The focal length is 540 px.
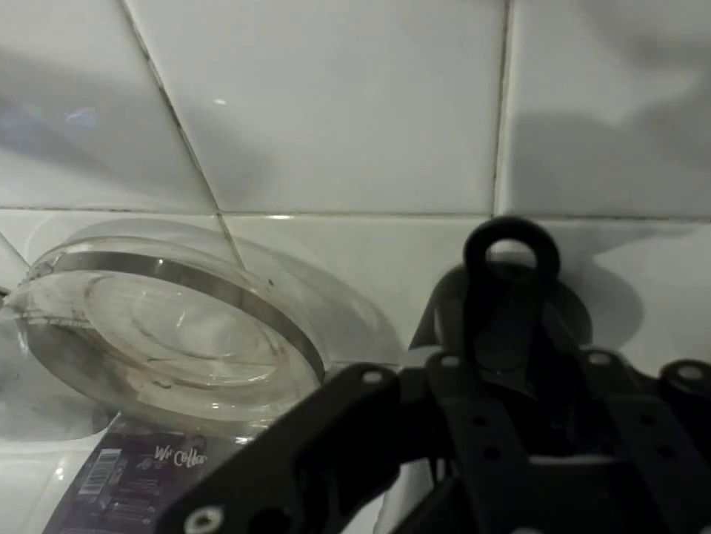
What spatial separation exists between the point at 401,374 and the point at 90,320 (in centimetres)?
20.6

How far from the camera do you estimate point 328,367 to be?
0.305 m

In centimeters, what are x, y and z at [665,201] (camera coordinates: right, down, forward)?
(10.8, -2.3, 18.1)

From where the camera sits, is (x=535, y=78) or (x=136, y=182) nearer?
(x=535, y=78)

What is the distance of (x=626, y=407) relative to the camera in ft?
0.318

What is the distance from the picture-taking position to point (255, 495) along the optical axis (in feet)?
0.287

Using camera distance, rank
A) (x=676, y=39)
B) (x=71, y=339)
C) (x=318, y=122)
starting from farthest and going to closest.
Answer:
(x=71, y=339)
(x=318, y=122)
(x=676, y=39)

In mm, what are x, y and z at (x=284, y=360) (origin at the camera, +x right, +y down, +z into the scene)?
(-36, 48, 280)

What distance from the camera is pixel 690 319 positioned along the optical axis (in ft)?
0.730

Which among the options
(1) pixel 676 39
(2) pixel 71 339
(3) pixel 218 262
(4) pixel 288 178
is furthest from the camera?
(2) pixel 71 339

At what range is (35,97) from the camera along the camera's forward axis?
0.200 metres

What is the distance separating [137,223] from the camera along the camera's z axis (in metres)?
0.244

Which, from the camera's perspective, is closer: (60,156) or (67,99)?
(67,99)

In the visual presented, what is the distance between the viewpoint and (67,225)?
0.251 m

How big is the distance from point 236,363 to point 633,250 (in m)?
0.209

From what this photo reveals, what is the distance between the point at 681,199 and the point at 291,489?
0.535 feet

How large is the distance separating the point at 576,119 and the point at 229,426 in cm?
26.4

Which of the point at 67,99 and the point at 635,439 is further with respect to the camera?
the point at 67,99

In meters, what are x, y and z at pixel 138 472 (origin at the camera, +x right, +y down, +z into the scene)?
(-0.137, 0.130, 0.356)

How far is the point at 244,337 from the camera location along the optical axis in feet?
0.933

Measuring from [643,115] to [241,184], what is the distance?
14.3cm

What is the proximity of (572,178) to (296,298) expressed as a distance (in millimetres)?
141

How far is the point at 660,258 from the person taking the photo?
0.200m
